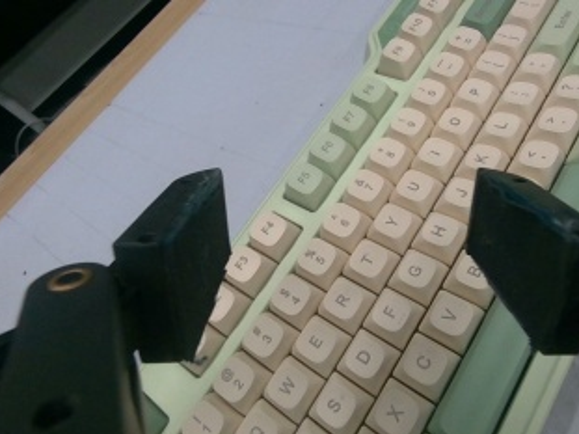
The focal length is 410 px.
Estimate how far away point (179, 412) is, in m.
0.160
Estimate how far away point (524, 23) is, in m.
0.198
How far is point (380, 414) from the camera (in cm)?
13.5
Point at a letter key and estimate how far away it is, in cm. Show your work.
Position in the image: (380, 280)
Edge pixels: (360, 284), (381, 247)
Size in the image = √((381 - 360)² + (284 - 247)²) = 43 px
Real size ≈ 1.7 cm
Depth = focal length × real size / size in the image = 410 × 1.7 / 43 = 16.2 cm
